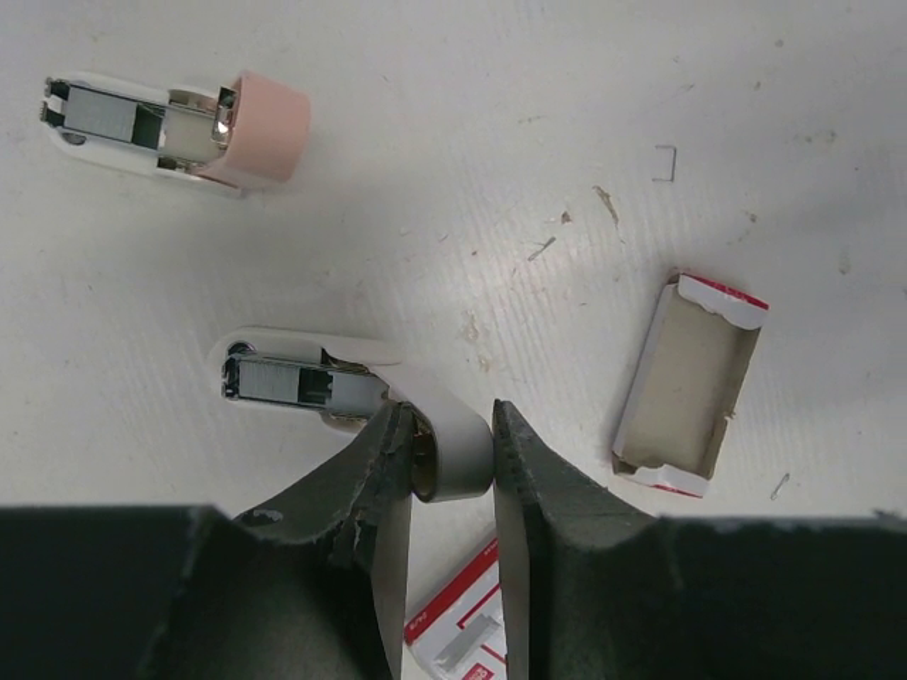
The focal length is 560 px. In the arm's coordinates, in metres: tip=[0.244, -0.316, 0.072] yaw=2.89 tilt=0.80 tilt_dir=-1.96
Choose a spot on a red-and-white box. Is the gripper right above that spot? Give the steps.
Red-and-white box: at (700, 340)
Where the gripper would land: (454, 412)
Gap right in the image ≈ 0.099 m
Gap up in the image ≈ 0.015 m
Image right, in the arm's axes = (cos(yaw), sin(yaw)) = (cos(2.89), sin(2.89)) = (-0.969, 0.249)
Image up, in the arm's axes = (-sin(yaw), cos(yaw)) = (-0.249, -0.969)
Move = gap right × image right + gap up × image up = 0.099 × (-0.969, 0.249) + 0.015 × (-0.249, -0.969) = (-0.100, 0.010) m
Goal = tip + move = (0.244, -0.316) + (-0.100, 0.010) = (0.144, -0.306) m
Length of the move = √((-0.100)² + 0.010²) = 0.100 m
Lined up (within 0.02 m)? 0.100 ≥ 0.02, so no
